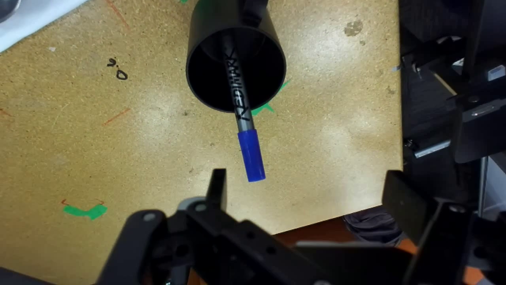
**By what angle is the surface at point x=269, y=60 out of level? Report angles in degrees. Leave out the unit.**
86

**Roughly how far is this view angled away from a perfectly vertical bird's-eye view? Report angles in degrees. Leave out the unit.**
47

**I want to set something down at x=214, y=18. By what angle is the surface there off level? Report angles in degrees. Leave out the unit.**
89

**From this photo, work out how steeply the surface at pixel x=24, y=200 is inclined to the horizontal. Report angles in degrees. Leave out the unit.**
0

